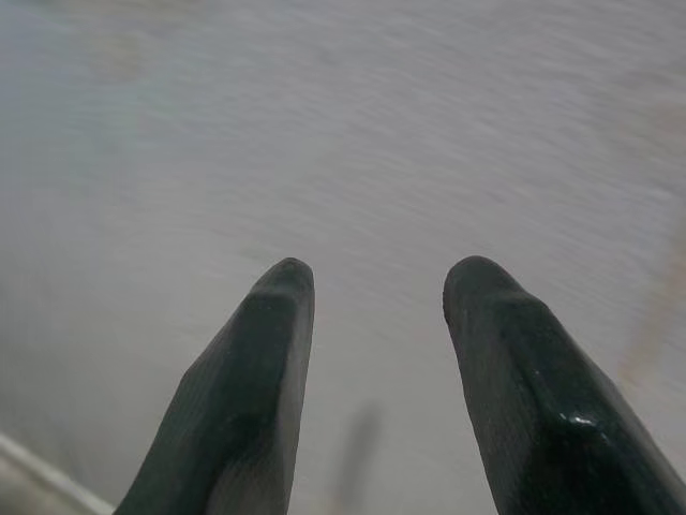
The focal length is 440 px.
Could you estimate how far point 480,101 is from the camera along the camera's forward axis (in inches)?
4.57

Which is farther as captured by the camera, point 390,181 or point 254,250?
point 254,250

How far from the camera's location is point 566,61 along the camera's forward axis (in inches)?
4.05

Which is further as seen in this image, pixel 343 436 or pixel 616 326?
pixel 343 436

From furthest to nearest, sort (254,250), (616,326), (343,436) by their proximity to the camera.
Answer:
(343,436) > (254,250) > (616,326)

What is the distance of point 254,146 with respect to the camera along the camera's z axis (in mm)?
158

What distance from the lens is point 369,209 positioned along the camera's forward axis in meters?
0.15

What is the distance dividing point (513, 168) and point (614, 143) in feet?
0.08

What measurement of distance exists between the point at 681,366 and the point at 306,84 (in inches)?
5.72

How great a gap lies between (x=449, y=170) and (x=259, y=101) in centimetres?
6.7

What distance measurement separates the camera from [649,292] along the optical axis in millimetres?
124

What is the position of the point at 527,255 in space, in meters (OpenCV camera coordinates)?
(0.058, 0.001, 0.135)

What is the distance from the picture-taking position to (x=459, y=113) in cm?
12.0

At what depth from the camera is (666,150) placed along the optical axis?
0.341ft

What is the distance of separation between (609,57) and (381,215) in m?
0.08

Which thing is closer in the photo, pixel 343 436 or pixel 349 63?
pixel 349 63

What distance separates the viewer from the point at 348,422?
22.1cm

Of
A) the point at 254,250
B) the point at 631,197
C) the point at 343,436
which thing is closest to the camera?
the point at 631,197

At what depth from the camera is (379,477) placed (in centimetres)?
23.6

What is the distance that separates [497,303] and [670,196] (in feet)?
0.23

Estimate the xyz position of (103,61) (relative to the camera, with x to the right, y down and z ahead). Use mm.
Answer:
(-91, -73, 164)

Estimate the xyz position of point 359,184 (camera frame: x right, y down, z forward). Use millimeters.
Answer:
(6, -23, 148)

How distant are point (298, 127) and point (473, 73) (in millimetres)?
59
